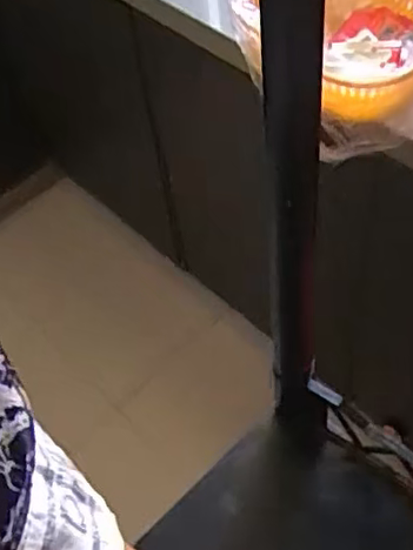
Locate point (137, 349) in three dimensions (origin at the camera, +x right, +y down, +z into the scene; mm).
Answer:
(-206, 222, 2141)

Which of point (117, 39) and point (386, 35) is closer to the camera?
point (386, 35)

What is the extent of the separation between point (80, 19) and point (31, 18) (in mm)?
106

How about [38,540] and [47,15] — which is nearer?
[38,540]

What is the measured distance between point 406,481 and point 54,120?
122.4 centimetres

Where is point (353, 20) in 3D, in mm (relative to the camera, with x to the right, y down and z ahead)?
(177, -307, 835)

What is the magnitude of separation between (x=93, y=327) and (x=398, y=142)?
1570mm

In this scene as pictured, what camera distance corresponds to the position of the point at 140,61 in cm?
128.9

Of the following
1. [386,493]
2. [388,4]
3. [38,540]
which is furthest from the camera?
[388,4]

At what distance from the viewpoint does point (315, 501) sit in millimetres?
523

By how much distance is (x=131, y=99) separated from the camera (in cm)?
138.8

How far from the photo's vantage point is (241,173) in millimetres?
1338

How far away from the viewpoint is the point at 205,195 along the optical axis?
145.9cm

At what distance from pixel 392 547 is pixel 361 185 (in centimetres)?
37.3

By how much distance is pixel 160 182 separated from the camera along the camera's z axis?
4.965 ft

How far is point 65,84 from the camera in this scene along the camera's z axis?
4.730ft

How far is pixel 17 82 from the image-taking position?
147.9 centimetres

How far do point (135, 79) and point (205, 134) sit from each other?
17.5cm

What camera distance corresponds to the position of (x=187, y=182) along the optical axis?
146.6 cm

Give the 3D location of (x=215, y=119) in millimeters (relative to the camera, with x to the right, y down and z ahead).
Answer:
(17, -278, 1253)

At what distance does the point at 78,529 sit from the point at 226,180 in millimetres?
1151

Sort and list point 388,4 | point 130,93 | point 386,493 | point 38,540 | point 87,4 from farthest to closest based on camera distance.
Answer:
point 130,93 → point 87,4 → point 388,4 → point 386,493 → point 38,540

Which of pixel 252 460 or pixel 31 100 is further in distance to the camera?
pixel 31 100
